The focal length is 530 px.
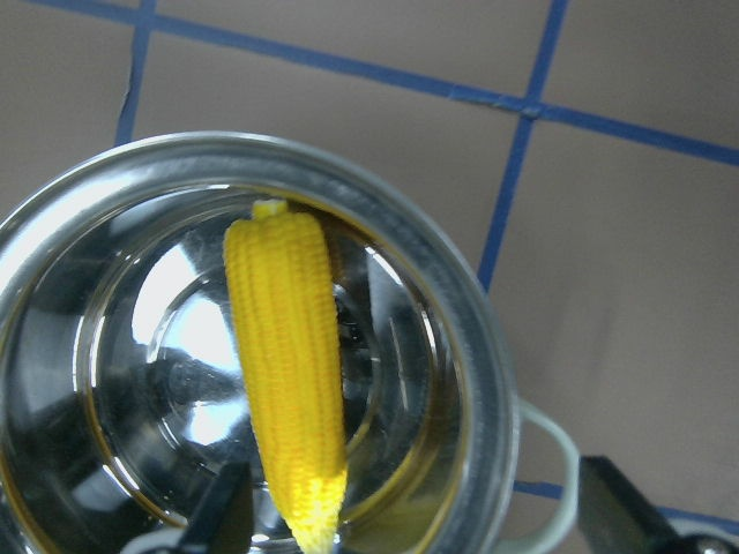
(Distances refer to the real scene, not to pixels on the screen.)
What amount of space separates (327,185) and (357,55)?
14.9 centimetres

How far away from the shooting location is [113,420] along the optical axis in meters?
0.30

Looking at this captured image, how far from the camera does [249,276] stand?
23.9cm

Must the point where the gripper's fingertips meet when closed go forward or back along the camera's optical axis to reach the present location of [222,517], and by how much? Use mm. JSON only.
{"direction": "back", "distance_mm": 43}

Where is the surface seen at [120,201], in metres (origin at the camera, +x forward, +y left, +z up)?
(0.217, 0.104, 0.029)

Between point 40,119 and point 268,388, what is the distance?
228 mm

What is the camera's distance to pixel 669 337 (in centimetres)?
34.4

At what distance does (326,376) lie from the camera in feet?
0.82

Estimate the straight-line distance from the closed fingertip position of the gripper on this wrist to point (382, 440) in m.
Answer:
0.15

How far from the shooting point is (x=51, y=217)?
21.3 centimetres

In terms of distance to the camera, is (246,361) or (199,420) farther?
(199,420)

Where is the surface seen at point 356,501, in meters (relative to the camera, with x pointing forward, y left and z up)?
(0.291, 0.011, -0.124)

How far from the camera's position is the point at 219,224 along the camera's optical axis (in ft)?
0.95

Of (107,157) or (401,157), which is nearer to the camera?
(107,157)

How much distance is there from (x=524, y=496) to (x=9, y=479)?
0.962 ft

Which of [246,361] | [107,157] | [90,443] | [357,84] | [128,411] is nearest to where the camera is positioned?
[107,157]

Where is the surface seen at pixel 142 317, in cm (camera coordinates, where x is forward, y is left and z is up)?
(30.5, 13.4, -2.5)

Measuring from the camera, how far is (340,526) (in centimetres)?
27.9

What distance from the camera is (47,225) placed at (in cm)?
21.4

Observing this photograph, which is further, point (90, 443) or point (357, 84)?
point (357, 84)

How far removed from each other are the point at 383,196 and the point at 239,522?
5.00 inches

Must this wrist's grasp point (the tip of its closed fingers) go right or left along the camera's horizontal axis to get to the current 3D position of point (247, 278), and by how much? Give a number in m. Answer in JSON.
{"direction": "left", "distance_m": 0.069}

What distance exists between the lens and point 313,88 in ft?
1.06

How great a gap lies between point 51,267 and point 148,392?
10.9 centimetres

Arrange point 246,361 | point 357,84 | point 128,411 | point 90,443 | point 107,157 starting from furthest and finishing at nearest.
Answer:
point 357,84, point 128,411, point 90,443, point 246,361, point 107,157

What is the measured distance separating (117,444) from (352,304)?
0.15 m

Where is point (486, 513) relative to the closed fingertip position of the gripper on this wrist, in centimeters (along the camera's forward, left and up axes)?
(6.5, -3.6, -4.1)
